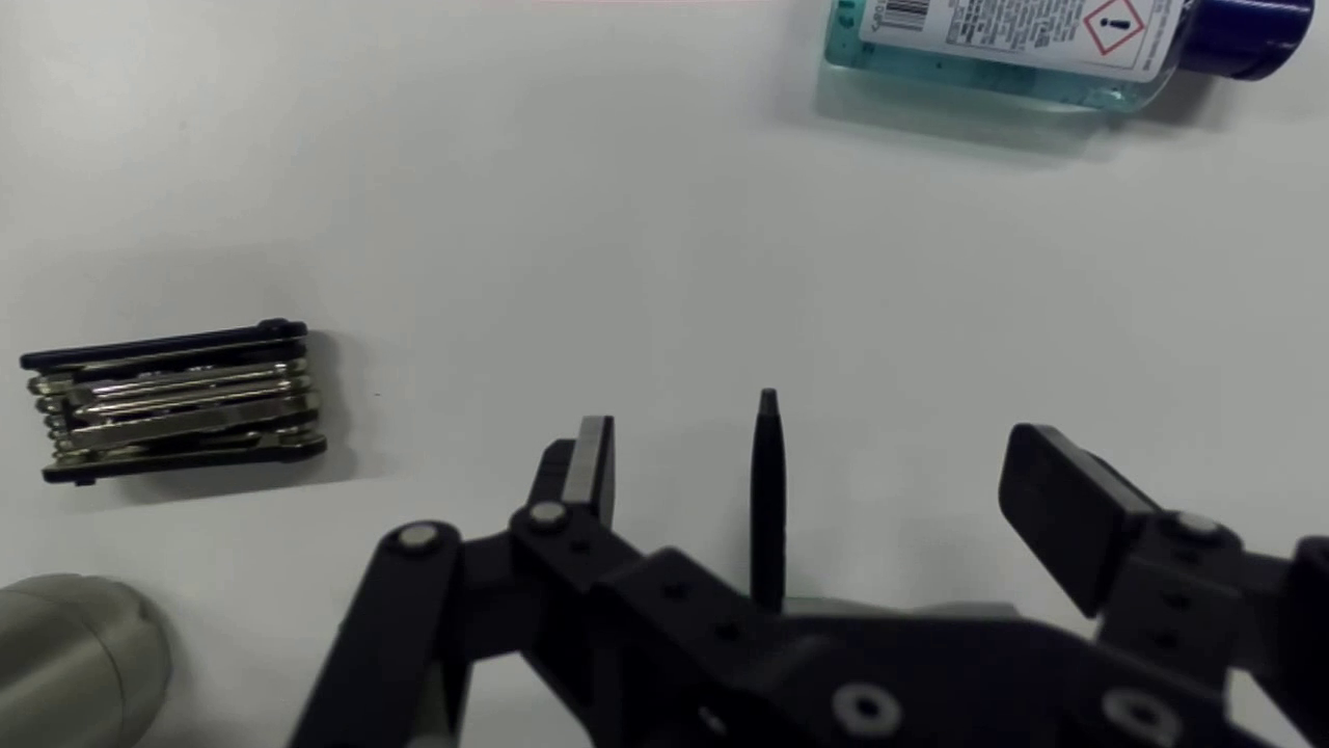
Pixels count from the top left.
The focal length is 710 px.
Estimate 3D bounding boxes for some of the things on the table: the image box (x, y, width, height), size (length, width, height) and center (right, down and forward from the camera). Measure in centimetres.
folding multi-tool: [21, 319, 305, 166]; [8.5, 4.2, 3.9]; [-15.2, 0.9, 22.2] cm

